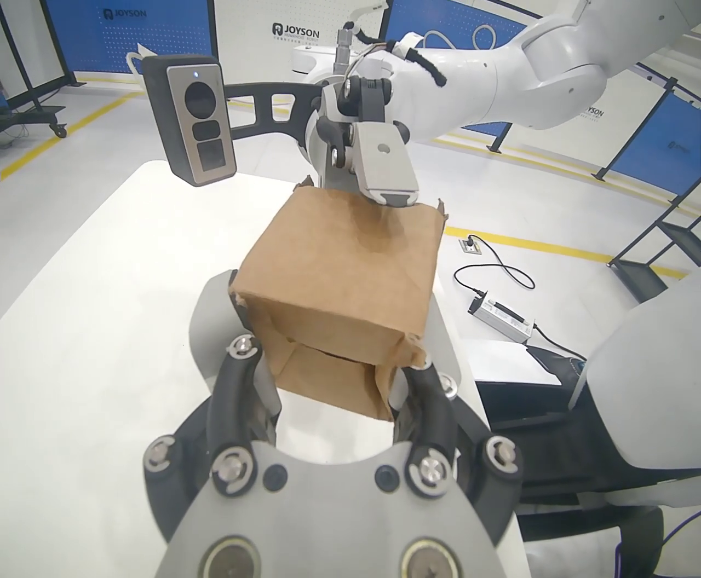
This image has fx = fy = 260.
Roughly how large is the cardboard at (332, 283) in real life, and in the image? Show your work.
True size ≈ 10.9 cm
Edges: (316, 399), (346, 191)
Size in the image = √((346 − 316)² + (399 − 191)²) = 210 px
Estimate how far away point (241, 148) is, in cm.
194.0
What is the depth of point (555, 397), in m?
0.63
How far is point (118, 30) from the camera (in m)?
2.02
